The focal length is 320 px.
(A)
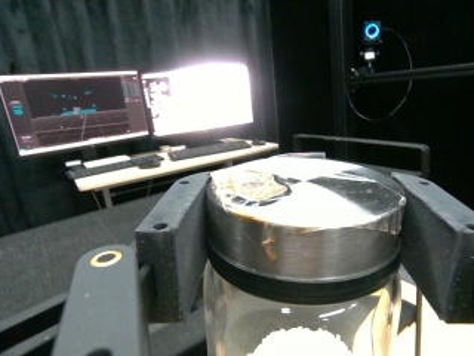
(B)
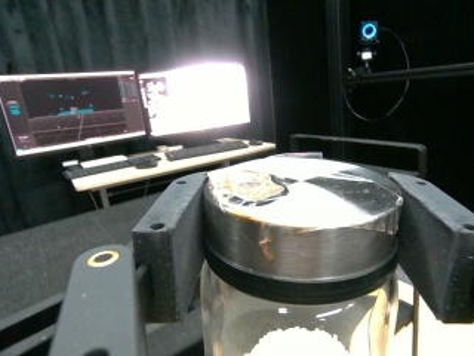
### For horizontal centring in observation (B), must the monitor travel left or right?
right

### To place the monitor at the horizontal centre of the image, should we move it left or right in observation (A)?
right

